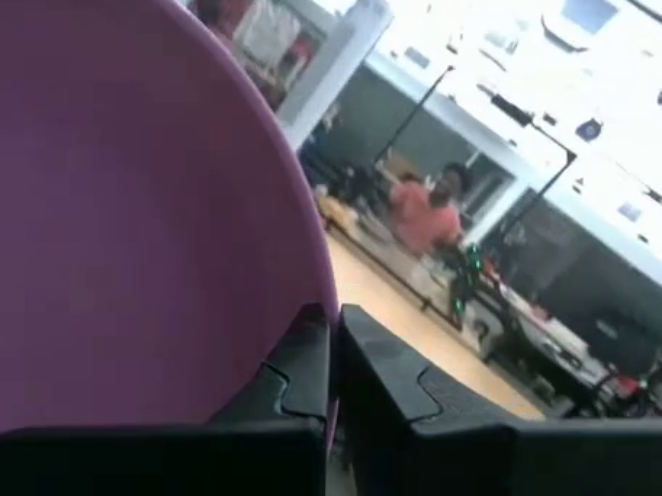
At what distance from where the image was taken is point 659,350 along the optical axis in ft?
7.645

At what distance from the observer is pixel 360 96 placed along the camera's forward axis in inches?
114.11

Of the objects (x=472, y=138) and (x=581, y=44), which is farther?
(x=581, y=44)

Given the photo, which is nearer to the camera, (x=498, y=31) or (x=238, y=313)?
(x=238, y=313)

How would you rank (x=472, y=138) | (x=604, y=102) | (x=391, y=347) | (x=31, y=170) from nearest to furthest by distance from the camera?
(x=391, y=347) → (x=31, y=170) → (x=472, y=138) → (x=604, y=102)

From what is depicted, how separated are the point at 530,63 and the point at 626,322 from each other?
6.595ft

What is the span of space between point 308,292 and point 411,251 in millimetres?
2644

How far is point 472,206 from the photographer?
2.831 metres

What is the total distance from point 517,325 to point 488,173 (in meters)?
0.875

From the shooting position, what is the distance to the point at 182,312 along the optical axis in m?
0.137

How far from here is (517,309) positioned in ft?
8.545

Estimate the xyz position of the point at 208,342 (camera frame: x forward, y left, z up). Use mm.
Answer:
(136, 36, -28)

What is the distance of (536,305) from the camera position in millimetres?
2582

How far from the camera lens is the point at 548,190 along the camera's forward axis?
276.0 cm

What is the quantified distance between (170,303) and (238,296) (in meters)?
0.023

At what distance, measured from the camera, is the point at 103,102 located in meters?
0.125

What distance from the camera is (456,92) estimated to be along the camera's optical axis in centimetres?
285.9

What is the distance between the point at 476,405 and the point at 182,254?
9.7 cm

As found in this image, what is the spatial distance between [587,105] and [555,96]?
21.5 centimetres

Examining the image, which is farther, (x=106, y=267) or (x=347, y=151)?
(x=347, y=151)

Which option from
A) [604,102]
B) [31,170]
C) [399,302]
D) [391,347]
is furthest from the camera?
[604,102]

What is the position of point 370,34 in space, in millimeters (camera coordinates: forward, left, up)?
(1758, -146, 793)

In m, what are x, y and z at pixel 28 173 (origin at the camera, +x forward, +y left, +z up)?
(0.132, 0.088, 0.022)
